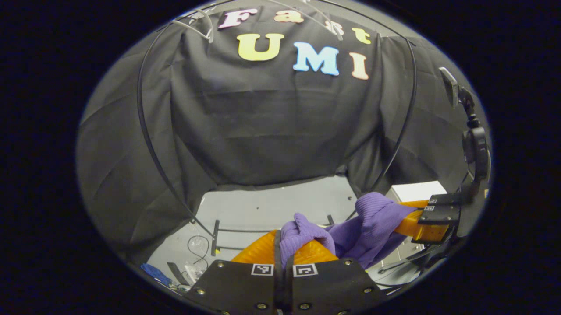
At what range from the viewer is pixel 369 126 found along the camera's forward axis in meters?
1.06

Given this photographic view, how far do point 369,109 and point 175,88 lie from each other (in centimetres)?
152.8

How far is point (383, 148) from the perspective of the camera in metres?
1.02

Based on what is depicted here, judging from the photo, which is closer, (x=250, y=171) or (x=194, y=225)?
(x=194, y=225)

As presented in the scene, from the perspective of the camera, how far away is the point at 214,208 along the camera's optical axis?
94.8 cm

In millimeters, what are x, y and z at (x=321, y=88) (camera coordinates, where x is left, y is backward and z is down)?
(-293, -840, -571)

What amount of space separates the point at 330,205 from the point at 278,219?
1.555 ft

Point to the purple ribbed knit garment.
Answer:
[350, 229]

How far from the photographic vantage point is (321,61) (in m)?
0.73

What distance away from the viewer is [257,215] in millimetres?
955

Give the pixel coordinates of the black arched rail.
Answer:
[144, 127]

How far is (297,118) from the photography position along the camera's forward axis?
945 mm

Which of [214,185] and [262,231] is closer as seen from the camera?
[262,231]

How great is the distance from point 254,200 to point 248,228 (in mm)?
295

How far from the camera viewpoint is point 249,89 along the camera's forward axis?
2.546 feet

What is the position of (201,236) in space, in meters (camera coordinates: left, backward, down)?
(0.530, -0.706, 0.596)

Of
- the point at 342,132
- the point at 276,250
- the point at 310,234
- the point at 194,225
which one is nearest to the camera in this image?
the point at 276,250

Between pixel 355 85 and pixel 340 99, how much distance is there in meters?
0.20

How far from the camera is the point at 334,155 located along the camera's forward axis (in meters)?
1.27
